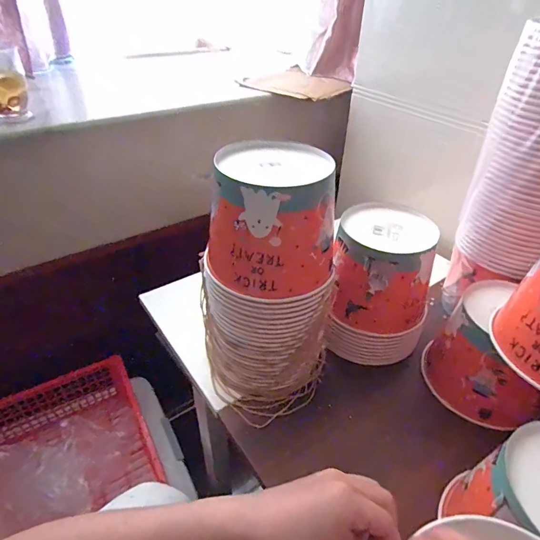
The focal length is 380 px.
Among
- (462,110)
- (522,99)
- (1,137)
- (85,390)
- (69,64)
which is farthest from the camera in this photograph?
(69,64)

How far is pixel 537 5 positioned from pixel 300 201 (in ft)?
2.168

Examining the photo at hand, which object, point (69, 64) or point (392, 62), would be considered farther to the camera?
point (69, 64)

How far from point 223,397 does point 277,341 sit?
126 millimetres

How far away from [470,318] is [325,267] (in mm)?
200

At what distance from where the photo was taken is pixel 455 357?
1.675 ft

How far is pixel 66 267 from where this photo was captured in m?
0.814

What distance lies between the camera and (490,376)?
480 millimetres

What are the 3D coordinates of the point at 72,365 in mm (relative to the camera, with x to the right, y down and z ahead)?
(-457, 220, 882)

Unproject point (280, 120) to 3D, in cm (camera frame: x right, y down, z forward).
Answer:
(2.8, -40.8, 103.7)

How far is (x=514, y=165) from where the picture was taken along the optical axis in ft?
1.632

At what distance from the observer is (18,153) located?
0.696 m

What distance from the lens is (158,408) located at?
101.6 cm

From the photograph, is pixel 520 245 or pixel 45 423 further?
pixel 45 423

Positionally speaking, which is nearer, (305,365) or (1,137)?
(305,365)

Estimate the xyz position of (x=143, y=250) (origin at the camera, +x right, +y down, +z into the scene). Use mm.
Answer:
(-293, -46, 882)

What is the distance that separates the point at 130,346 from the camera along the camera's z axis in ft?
3.133

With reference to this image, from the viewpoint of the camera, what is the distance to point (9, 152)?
0.683 metres

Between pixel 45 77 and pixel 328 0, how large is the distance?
3.194ft

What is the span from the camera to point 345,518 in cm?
25.9

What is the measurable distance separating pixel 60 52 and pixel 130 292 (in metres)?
1.055

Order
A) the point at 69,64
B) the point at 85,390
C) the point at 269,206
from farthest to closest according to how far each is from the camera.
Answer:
the point at 69,64
the point at 85,390
the point at 269,206

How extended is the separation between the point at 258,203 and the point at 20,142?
0.561 m
